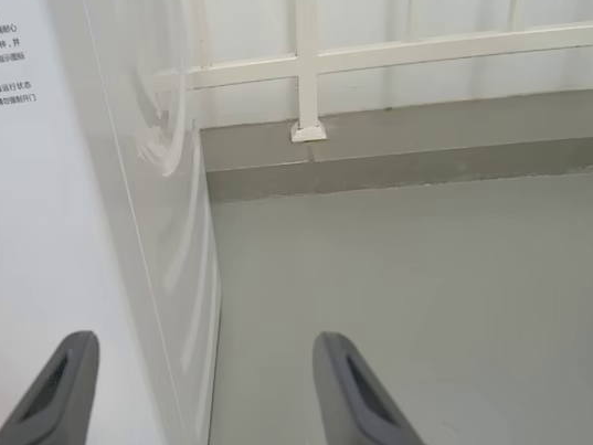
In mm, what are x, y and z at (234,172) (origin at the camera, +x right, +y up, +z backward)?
(-140, 110, -1235)

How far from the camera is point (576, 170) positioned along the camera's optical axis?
1253mm

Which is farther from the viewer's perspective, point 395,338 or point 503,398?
point 395,338

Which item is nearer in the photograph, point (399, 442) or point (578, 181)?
point (399, 442)

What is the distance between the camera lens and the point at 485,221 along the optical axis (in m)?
1.106

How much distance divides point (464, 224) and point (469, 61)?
50.9cm

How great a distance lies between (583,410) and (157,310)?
0.556 meters

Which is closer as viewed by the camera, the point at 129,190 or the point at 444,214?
the point at 129,190

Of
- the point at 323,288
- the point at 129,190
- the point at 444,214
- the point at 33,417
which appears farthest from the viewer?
the point at 444,214

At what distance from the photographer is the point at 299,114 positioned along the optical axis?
1.340 meters

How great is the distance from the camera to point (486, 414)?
691mm

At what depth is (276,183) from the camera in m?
1.250

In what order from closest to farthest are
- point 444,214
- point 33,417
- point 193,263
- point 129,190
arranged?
point 33,417 → point 129,190 → point 193,263 → point 444,214

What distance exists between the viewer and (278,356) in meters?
0.790

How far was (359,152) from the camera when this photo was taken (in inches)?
49.17

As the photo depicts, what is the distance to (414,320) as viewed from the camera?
858 millimetres

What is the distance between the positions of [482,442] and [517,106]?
95.6cm

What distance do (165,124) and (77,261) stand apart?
232 millimetres

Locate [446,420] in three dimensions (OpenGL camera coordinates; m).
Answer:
(0.185, -0.245, -0.684)

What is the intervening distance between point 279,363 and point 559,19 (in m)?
1.007

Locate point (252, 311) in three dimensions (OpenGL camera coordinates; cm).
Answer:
(-7.2, -14.8, -88.5)

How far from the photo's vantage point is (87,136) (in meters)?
0.298

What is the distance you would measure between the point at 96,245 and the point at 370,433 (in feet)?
0.914
